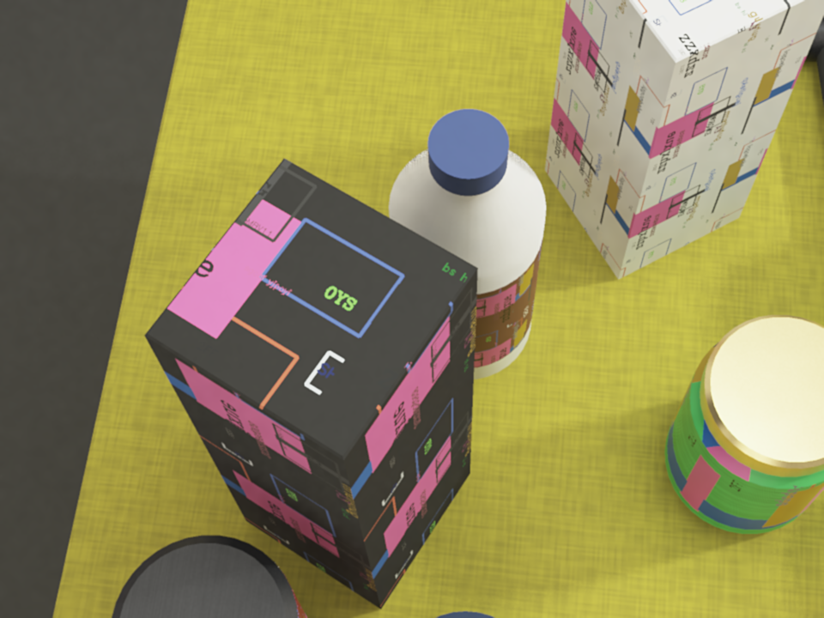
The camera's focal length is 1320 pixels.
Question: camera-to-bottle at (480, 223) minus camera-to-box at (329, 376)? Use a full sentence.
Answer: Relative to the box at (329, 376), the bottle at (480, 223) is further back by 11 cm.

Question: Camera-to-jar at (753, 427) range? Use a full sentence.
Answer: The z-distance from the camera to the jar at (753, 427) is 51 cm.

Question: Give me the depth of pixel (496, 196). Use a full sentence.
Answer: From the look of it, pixel (496, 196) is 50 cm from the camera.

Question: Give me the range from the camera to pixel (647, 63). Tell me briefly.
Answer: The depth of pixel (647, 63) is 50 cm.

